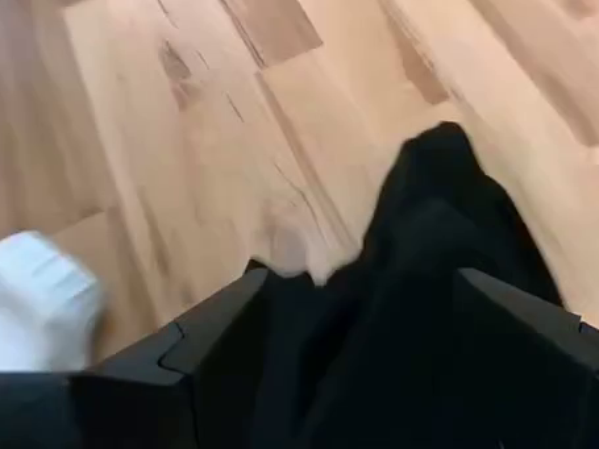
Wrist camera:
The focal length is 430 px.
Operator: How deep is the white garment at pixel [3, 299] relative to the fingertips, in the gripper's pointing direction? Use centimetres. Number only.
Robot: 4.5
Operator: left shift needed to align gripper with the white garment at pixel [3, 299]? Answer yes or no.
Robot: Yes
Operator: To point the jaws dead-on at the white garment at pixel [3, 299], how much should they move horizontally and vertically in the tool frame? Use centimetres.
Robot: 13.6 to the left; 3.1 down
